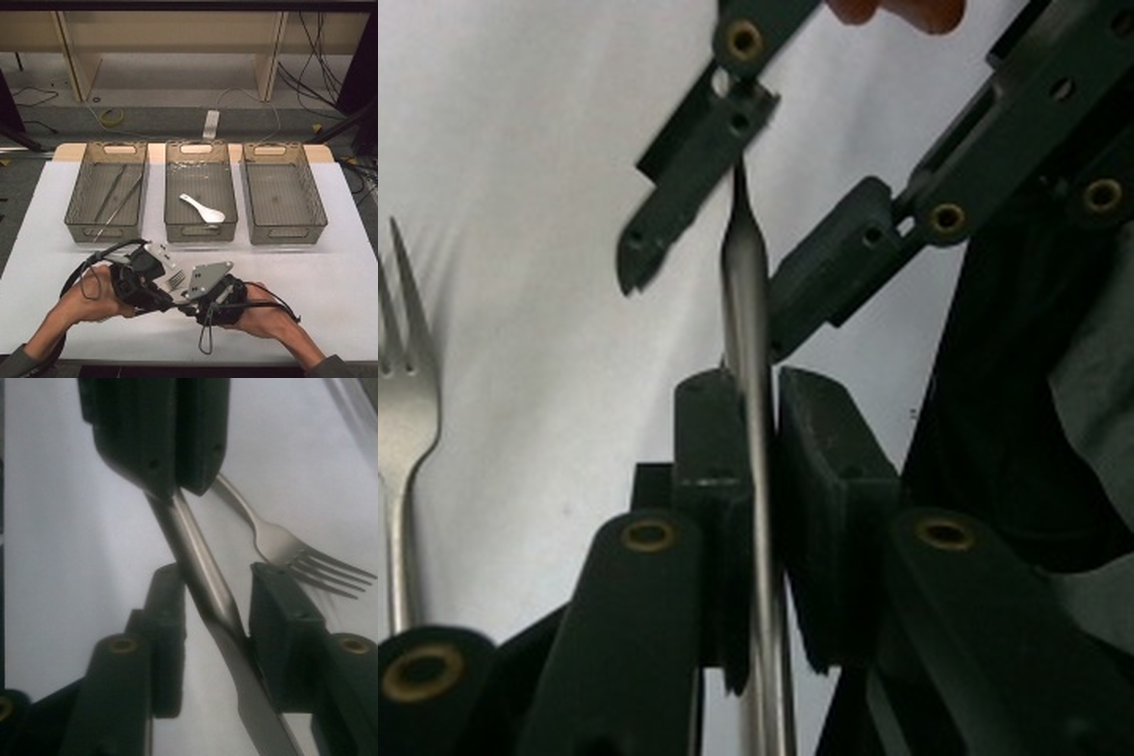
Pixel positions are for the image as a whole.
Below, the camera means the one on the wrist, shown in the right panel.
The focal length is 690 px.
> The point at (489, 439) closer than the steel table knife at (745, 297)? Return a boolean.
False
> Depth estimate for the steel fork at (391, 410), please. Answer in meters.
0.170 m.
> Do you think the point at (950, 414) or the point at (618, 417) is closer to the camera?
The point at (618, 417).
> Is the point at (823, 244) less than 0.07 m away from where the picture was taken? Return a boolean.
False
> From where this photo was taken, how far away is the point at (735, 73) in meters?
0.109 m.
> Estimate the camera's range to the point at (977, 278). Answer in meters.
0.307 m.
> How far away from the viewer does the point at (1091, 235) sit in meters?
0.306 m.
